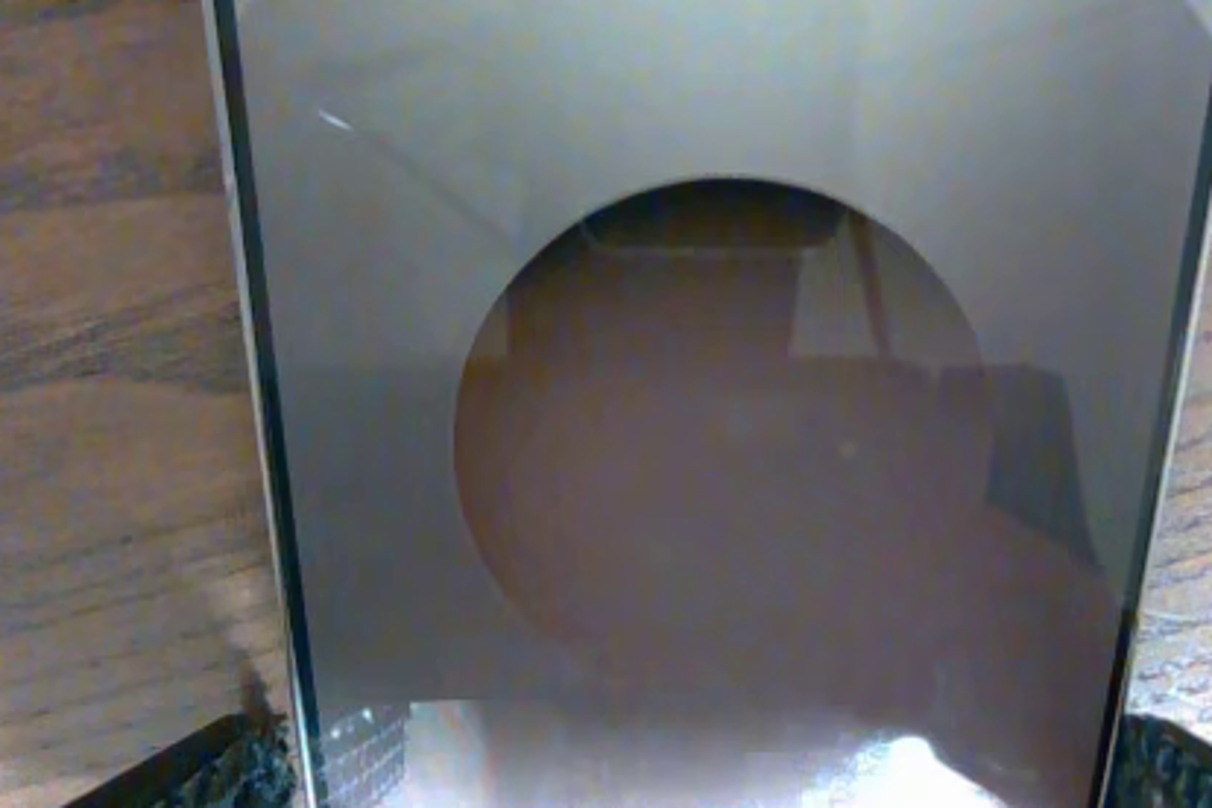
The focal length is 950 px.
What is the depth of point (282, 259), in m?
0.080
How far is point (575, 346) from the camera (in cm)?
8.4
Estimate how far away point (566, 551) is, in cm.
9.0
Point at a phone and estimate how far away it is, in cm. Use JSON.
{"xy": [724, 188], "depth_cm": 8.0}
